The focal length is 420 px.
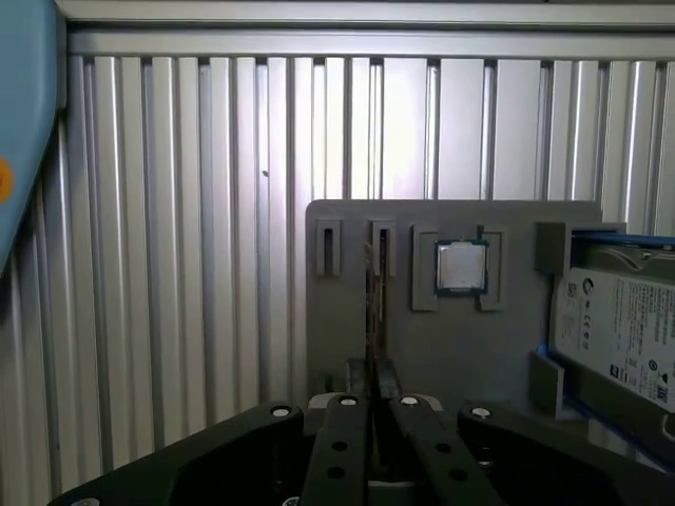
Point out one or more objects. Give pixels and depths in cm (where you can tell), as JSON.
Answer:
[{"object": "ram", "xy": [377, 300]}, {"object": "grey fixture", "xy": [496, 358], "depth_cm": 29.5}, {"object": "square silver processor", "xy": [461, 266], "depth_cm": 27.8}]

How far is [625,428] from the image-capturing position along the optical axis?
0.216 metres

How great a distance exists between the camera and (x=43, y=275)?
0.298 meters

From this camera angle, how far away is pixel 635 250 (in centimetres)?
21.1

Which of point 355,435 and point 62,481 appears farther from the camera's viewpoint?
point 62,481

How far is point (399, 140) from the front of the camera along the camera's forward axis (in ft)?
0.949

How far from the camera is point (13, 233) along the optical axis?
27.0 cm

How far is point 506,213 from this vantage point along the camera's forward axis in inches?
11.26

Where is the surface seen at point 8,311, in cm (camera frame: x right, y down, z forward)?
(-24.0, 3.9, 30.1)

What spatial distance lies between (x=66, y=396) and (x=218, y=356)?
119 millimetres

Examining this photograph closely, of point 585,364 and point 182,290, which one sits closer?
point 585,364

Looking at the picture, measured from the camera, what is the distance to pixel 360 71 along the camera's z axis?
28.5 cm

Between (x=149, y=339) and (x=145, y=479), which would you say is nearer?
(x=145, y=479)

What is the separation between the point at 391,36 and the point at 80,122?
0.224 m

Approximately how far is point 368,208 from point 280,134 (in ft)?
0.263

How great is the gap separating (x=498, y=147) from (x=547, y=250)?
3.11 inches

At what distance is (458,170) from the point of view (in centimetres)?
29.1

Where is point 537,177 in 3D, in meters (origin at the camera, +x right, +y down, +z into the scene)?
(0.140, -0.057, 0.292)
